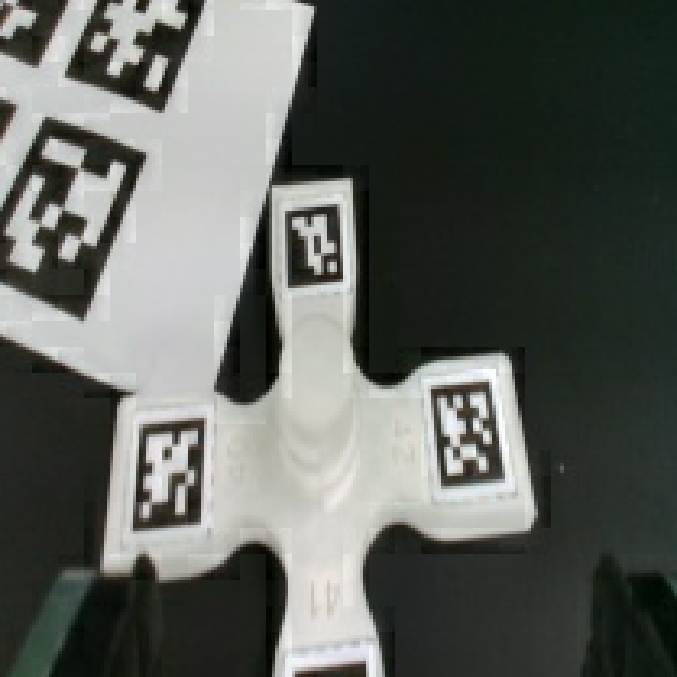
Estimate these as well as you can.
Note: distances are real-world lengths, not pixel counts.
Say how far the spot at pixel column 280, row 461 is from the spot at pixel column 82, row 192. Answer in a sentence. Measured point to point, the spot at pixel column 280, row 461 and the spot at pixel column 82, row 192 are 111 millimeters apart.
depth check: the spot at pixel column 280, row 461 vs the spot at pixel column 53, row 364, which is farther
Answer in a sentence. Between the spot at pixel column 280, row 461 and the spot at pixel column 53, row 364, the object deeper in the scene is the spot at pixel column 53, row 364.
Estimate depth: the spot at pixel column 309, row 247. Answer in a sentence. The spot at pixel column 309, row 247 sits 185 millimeters from the camera.
I need to know which is nearer the camera, the spot at pixel column 429, row 574 or the spot at pixel column 82, row 192. Answer in a sentence. Of the spot at pixel column 429, row 574 and the spot at pixel column 82, row 192, the shallower in depth is the spot at pixel column 429, row 574.
Distance of the spot at pixel column 176, row 490 from the lens? Answer in a sentence. From where the picture was taken, the spot at pixel column 176, row 490 is about 156 millimeters away.
The spot at pixel column 212, row 46 — depth? Answer in a sentence. The distance from the camera to the spot at pixel column 212, row 46 is 235 millimeters.
